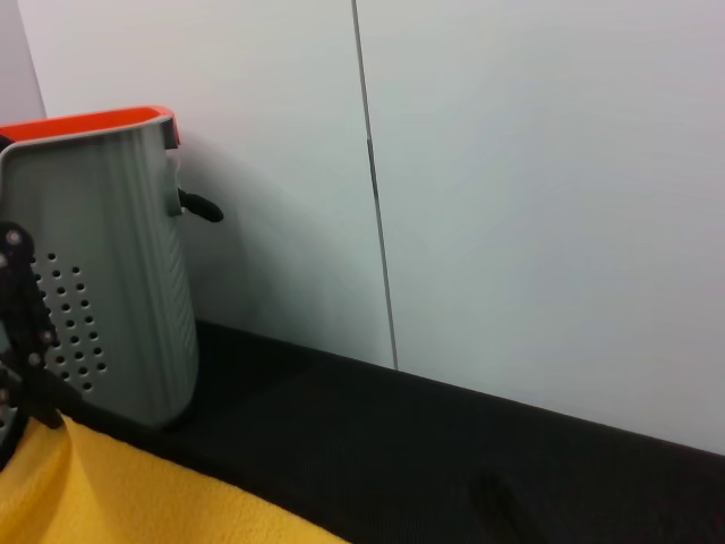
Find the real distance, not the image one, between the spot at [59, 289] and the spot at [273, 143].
207 mm
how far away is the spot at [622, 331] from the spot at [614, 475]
86 mm
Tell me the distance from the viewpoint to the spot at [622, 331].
424 mm
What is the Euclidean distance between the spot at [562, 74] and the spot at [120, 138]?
255 mm
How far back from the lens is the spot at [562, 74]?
389 mm
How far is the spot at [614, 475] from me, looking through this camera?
405 mm
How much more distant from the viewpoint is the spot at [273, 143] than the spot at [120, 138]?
146 mm
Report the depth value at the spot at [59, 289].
408 mm
